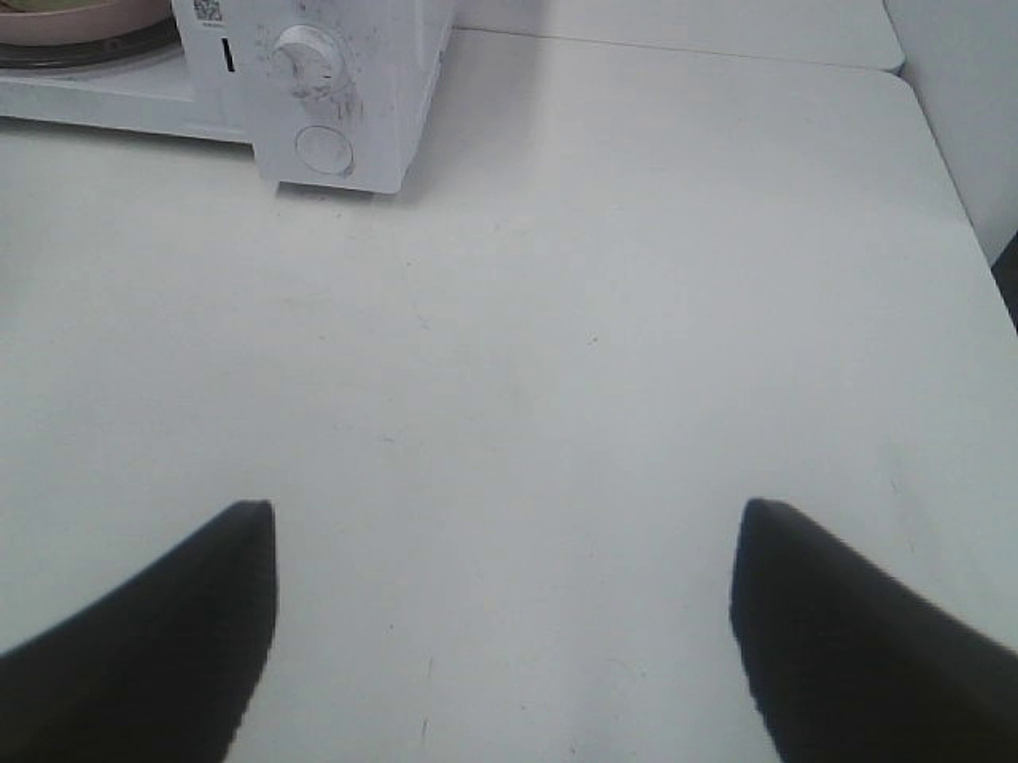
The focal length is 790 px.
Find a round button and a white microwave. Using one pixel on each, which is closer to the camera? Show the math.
Round button: pixel (323, 147), depth ~ 49.3 cm
White microwave: pixel (323, 83), depth ~ 44.0 cm
Compare the depths: 44.0 < 49.3
Closer to the camera: white microwave
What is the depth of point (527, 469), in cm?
40.9
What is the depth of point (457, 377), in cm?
44.4
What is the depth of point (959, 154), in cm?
58.3
